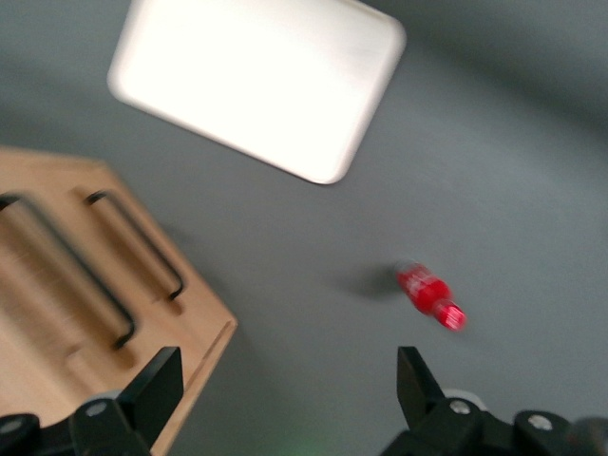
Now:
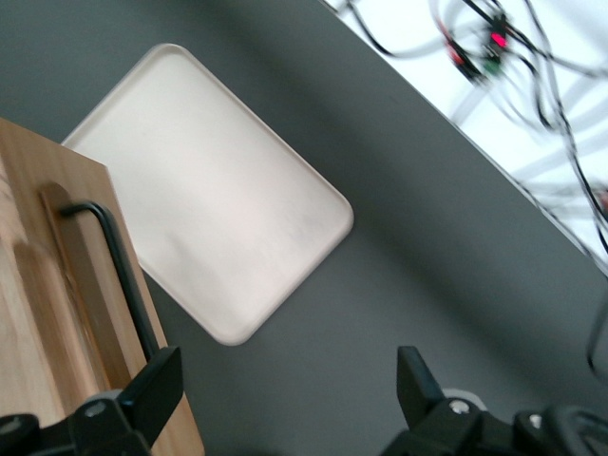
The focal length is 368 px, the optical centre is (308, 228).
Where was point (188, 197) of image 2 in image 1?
[244, 66]
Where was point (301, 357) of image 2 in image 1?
[391, 176]
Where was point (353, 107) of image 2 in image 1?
out of view
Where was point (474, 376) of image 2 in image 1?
[546, 144]
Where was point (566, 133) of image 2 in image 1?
out of view
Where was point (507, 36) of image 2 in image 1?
out of view
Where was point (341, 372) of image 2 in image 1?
[429, 178]
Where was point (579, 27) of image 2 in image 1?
out of view
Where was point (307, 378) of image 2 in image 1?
[401, 192]
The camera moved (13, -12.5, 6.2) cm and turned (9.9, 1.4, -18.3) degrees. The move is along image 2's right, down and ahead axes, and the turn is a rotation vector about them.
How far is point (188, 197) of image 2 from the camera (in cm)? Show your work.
Same point in image 1: (244, 66)
Lens distortion: small
With the camera's turn undone = (244, 66) rotated by (-9.9, -1.4, 18.3) degrees = (280, 124)
Shift in x = 280 - 188 = 92 px
Pixels from centre = 280 - 308 = -28 px
Depth = (focal length · move right - pixels from centre · move ahead) / shift = (368 · 13 - (-28) · 6.2) / 92 = (4784 - (-173.6)) / 92 = 4957.6 / 92 = 53.9 cm
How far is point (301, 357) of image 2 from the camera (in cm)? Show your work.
Same point in image 1: (391, 176)
Lens distortion: small
With the camera's turn undone = (391, 176) rotated by (-9.9, -1.4, 18.3) degrees = (383, 266)
Shift in y = 266 - 357 = -91 px
Pixels from centre = 266 - 228 = 38 px
Depth = (focal length · move down - pixels from centre · move ahead) / shift = (368 · (-12.5) - 38 · 6.2) / (-91) = (-4600 - 235.6) / (-91) = -4835.6 / (-91) = 53.1 cm
